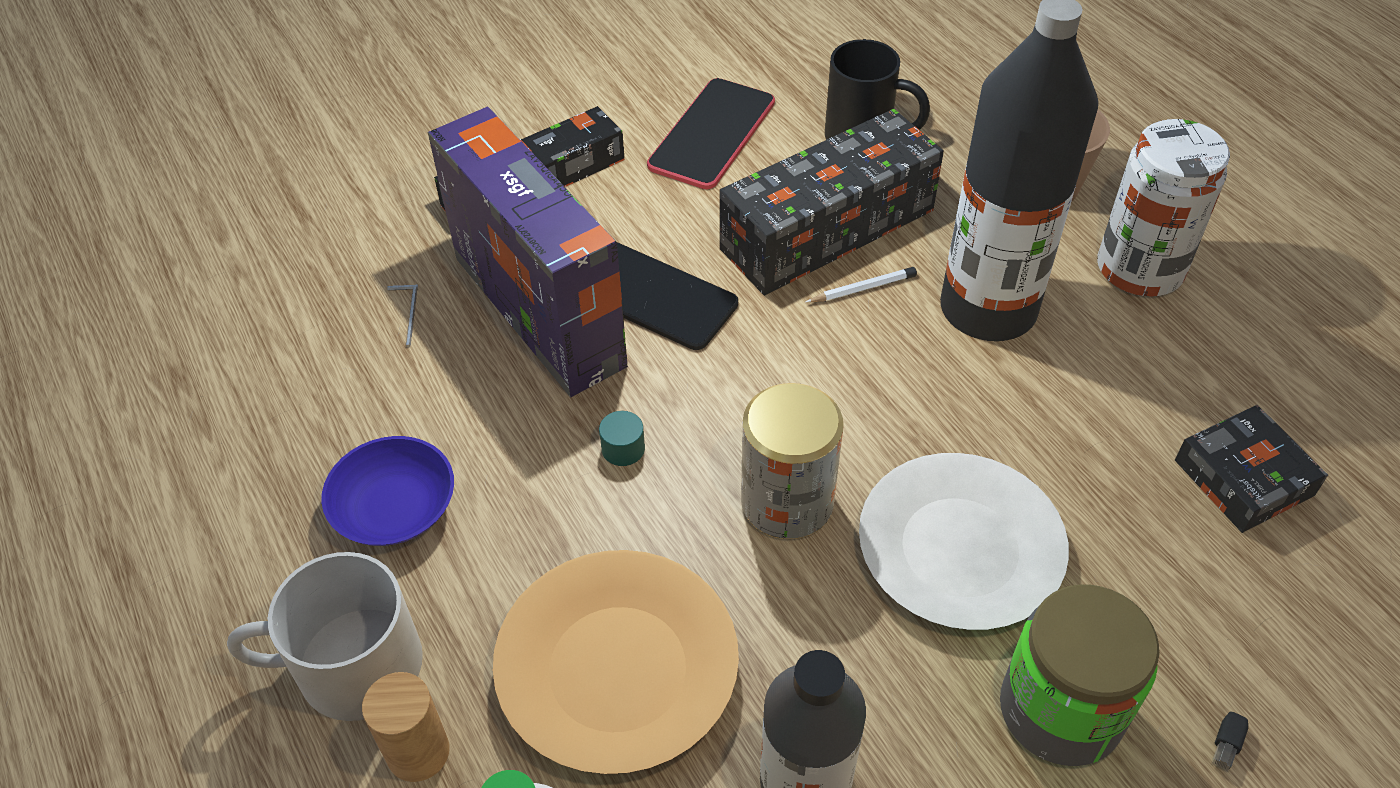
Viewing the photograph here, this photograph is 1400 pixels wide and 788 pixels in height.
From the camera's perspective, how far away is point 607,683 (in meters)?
0.923

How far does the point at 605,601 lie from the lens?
37.88 inches

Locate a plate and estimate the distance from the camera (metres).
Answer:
(615, 661), 0.934 metres

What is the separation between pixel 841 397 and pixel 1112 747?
1.182 feet

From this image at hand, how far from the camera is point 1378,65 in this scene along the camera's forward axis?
1362 mm

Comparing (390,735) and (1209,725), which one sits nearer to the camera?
(390,735)

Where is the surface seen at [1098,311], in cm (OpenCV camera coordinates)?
(35.7, -7.4, 114.7)

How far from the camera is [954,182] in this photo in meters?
1.256

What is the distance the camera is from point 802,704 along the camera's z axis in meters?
0.764

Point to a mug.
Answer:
[866,95]

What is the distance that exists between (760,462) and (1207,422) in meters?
0.404

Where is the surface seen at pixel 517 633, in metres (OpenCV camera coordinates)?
(-0.133, 0.175, 0.933)

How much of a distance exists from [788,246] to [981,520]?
11.79 inches

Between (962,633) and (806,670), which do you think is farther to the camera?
(962,633)

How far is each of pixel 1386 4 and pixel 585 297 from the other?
101.8 cm

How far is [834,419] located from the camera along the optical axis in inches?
36.87

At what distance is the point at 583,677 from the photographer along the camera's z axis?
92.6 centimetres

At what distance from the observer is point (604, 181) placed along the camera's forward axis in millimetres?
1263

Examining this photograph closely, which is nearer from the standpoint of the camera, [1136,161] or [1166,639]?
[1166,639]
